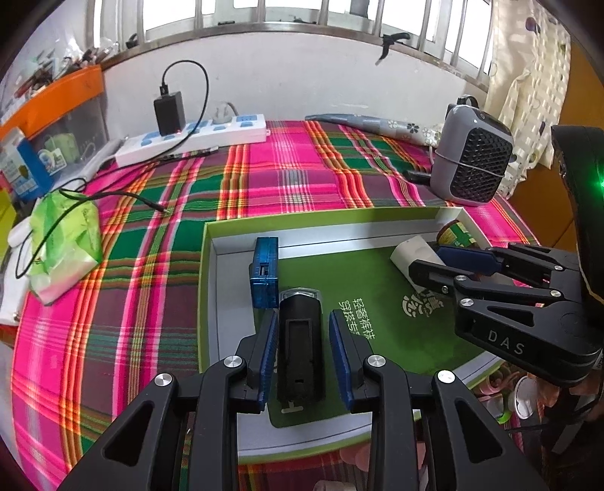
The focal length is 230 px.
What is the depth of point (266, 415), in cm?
10.8
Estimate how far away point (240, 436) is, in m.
0.098
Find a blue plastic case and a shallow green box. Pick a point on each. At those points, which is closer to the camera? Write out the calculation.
Blue plastic case: at (265, 272), depth ≈ 12.8 cm
Shallow green box: at (321, 221), depth ≈ 17.2 cm
Depths: 12.8 < 17.2
Answer: blue plastic case
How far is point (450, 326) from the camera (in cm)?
14.9
